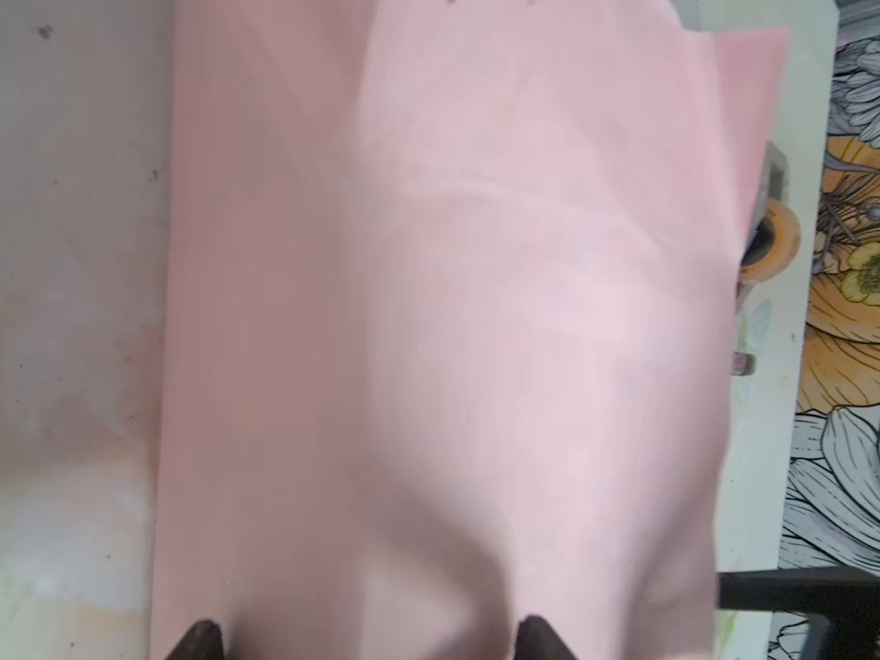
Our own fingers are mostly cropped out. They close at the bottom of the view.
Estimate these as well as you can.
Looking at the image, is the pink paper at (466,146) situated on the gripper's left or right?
right
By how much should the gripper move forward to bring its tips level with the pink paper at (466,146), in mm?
9
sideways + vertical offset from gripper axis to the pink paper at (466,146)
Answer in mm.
right 13 and up 79
